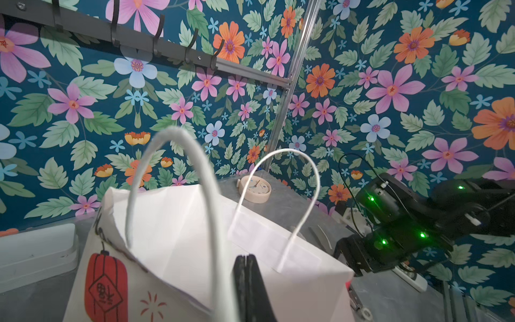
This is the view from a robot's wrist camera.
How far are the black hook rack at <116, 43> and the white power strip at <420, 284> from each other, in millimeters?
919
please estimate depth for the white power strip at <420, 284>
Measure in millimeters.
503
